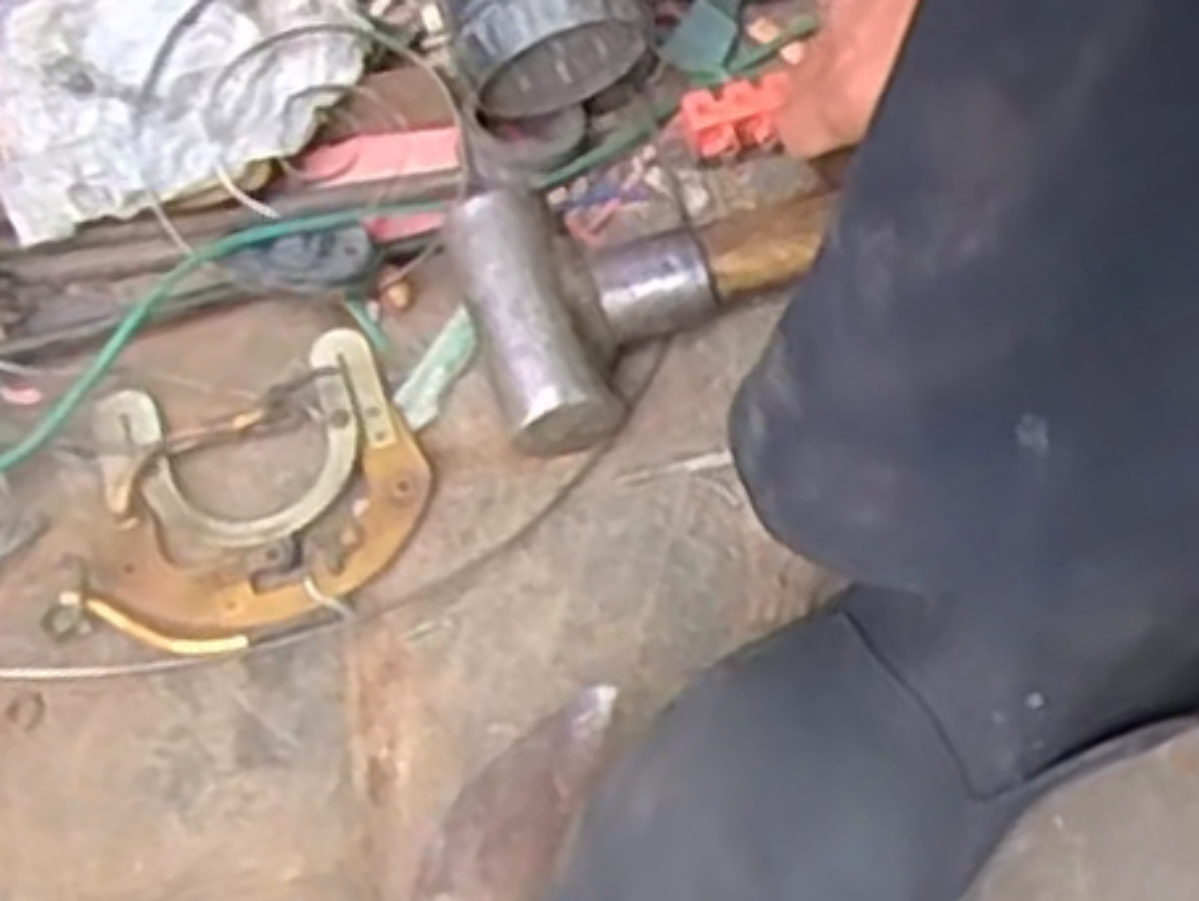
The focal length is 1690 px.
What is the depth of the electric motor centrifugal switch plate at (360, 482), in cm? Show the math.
Endpoints: (101, 494), (434, 494)
Real span ≈ 11.1 cm
Span in the image = 434 - 101 = 333 px
Depth = focal length × real span / span in the image = 1690 × 11.1 / 333 = 56.3 cm
